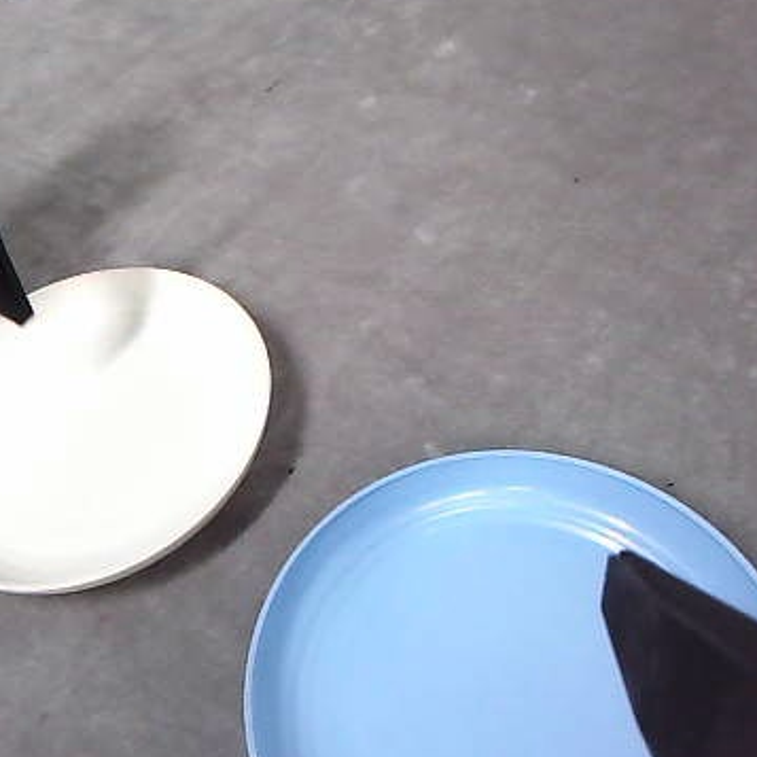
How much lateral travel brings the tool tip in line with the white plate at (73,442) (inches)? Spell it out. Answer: Four inches to the left.
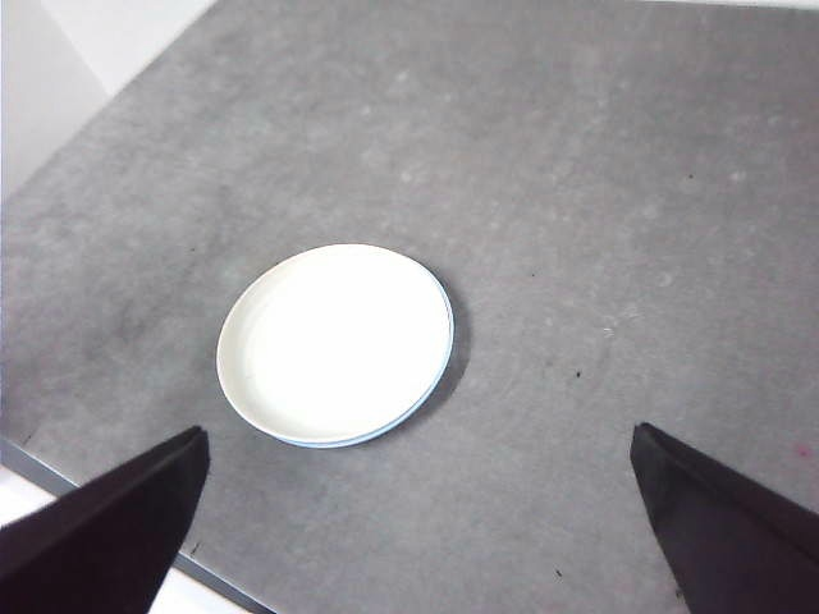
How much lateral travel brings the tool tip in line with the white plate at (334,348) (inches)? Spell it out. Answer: Three inches to the left.
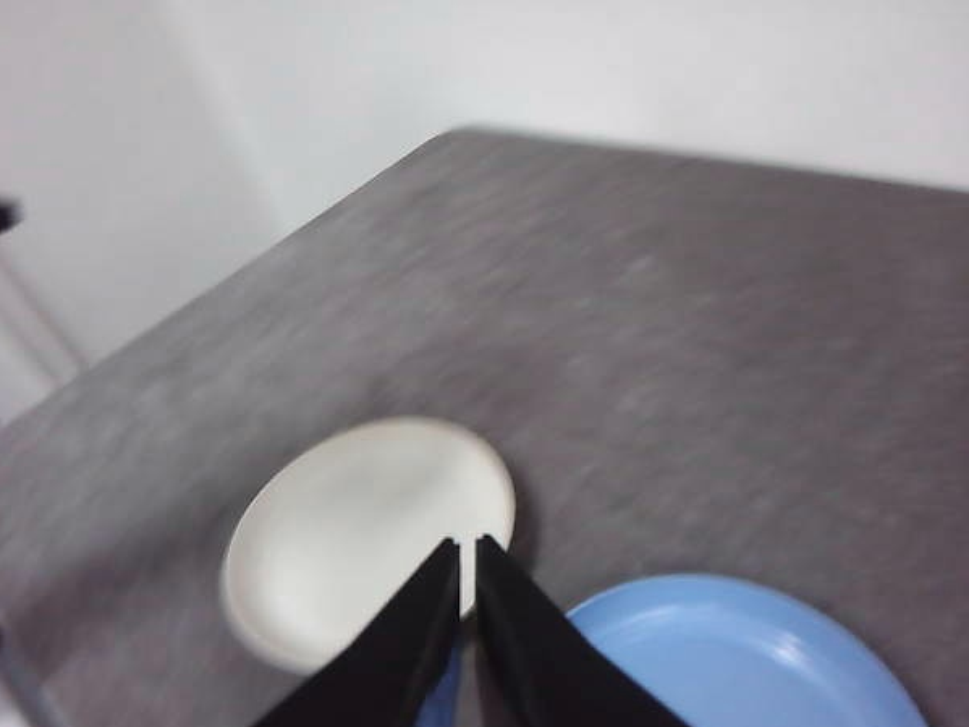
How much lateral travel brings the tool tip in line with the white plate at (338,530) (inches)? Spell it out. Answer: Four inches to the left.
